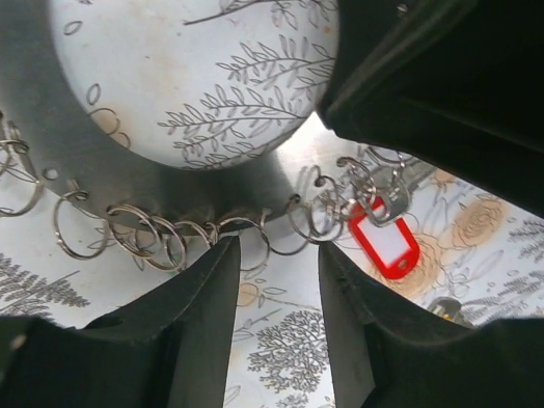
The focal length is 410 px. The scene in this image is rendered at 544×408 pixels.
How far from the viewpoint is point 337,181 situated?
163 mm

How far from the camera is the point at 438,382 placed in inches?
1.82

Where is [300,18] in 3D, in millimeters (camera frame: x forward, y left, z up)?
(130, -9, 60)

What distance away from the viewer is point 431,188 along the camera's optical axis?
0.576 feet

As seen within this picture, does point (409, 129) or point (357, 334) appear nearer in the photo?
point (357, 334)

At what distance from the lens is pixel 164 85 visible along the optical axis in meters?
0.13

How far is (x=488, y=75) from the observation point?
3.25 inches

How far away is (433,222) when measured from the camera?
185mm

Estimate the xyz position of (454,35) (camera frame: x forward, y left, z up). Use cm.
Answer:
(7.5, -3.4, 3.2)

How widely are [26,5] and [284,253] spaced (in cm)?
12.2

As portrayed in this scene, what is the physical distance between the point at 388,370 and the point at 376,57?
79mm

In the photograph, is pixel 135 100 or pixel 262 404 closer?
pixel 135 100

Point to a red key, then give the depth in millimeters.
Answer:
(383,247), 184 millimeters

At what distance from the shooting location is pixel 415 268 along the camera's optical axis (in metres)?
0.20

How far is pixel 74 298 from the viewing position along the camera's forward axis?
6.28 inches

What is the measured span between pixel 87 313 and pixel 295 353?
3.91 inches

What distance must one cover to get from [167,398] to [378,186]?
0.13 meters

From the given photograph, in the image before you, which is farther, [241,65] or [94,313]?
[94,313]
